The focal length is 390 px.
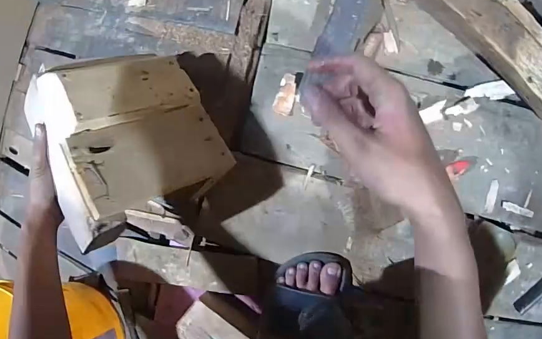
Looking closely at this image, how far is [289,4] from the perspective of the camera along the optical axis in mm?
590

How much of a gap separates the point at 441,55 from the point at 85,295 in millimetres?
755

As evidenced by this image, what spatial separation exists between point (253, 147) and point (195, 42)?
0.207m

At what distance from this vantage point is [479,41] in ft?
1.478

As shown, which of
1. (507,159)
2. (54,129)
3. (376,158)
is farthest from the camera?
(507,159)

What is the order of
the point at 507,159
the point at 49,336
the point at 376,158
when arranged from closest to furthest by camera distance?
the point at 376,158 → the point at 49,336 → the point at 507,159

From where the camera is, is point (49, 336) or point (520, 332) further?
point (520, 332)

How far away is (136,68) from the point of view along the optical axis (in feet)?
1.667

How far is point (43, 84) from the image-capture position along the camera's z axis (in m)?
0.430

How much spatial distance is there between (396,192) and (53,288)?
1.378 ft

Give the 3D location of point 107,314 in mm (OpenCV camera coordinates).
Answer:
(-311, 298, 672)

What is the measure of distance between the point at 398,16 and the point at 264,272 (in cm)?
45.6

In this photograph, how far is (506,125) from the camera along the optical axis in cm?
51.7

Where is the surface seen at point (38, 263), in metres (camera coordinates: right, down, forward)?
(-0.293, 0.133, 0.422)

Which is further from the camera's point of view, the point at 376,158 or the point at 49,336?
the point at 49,336

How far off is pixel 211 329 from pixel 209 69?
0.446m

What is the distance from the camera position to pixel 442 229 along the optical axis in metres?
0.265

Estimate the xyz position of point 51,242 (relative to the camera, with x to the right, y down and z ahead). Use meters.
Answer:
(-0.296, 0.110, 0.460)

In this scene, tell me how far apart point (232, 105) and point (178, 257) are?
11.10 inches

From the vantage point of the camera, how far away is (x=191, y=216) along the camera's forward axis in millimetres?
652

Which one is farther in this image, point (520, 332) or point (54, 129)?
point (520, 332)

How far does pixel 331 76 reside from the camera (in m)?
0.327

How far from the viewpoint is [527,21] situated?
407 millimetres
